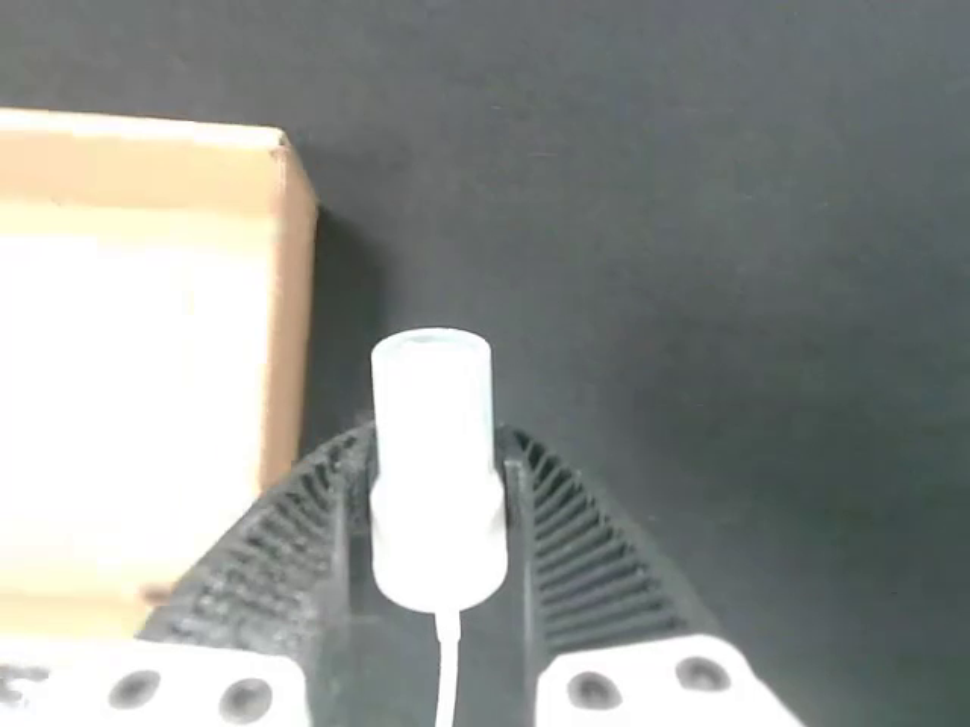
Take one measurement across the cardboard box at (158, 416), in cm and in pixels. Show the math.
Physical size ≈ 15.7 cm
Opposite edges: (158, 120), (158, 592)
Apparent size = 592 - 120 = 472 px
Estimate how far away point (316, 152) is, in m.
0.275
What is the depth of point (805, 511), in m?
0.249
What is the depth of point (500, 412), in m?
0.255
